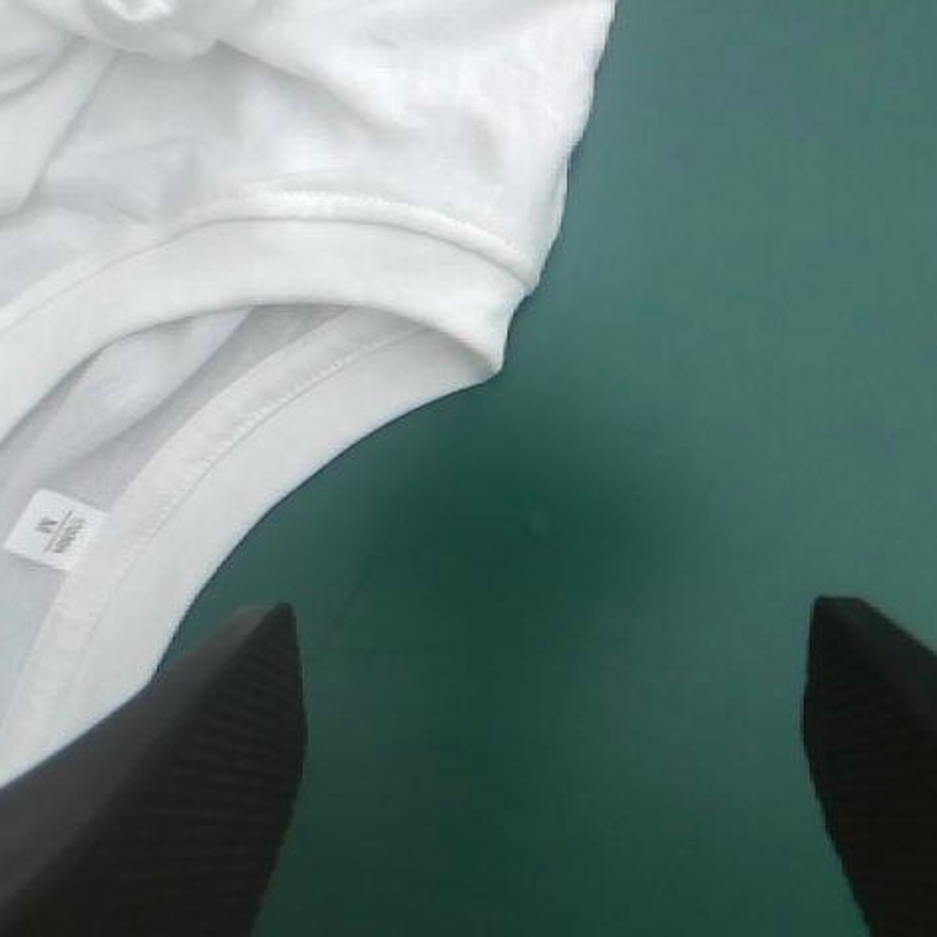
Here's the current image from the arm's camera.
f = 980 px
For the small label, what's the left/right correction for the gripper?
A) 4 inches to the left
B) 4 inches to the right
A
